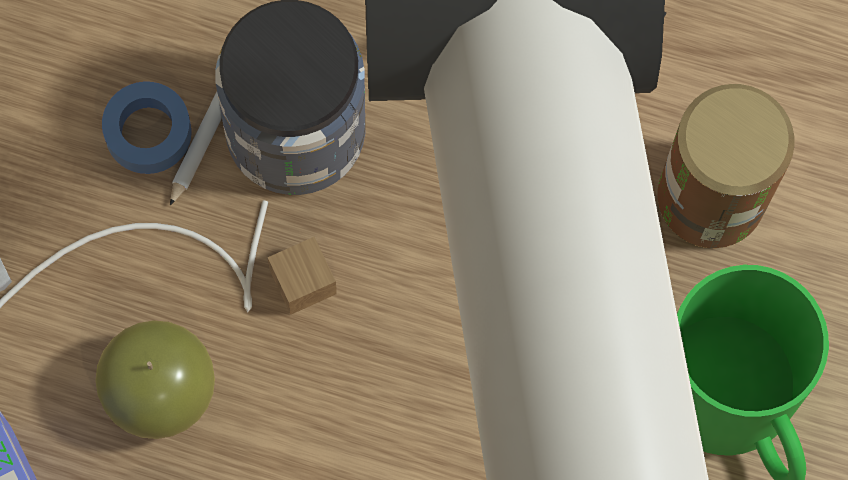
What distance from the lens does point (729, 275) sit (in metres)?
1.47

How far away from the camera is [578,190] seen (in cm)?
99.2

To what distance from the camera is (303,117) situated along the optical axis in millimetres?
1473

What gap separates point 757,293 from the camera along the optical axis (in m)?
1.51

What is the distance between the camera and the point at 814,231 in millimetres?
1589

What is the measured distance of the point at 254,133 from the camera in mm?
1489

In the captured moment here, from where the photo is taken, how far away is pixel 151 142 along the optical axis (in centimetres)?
159.7

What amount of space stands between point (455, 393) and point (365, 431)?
0.191 feet

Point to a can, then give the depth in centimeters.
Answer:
(725,165), 147.1 centimeters

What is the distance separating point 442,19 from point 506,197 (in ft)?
0.26

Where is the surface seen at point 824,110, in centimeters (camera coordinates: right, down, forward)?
(24.6, -8.0, 161.0)

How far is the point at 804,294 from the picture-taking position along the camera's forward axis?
1460mm

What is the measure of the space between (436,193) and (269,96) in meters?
0.16

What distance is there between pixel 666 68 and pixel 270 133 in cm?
27.5

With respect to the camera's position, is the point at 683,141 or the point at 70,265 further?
the point at 70,265

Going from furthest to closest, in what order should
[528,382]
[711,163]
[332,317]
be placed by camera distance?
[332,317], [711,163], [528,382]

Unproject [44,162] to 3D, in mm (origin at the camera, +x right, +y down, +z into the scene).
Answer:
(-231, -47, 1593)
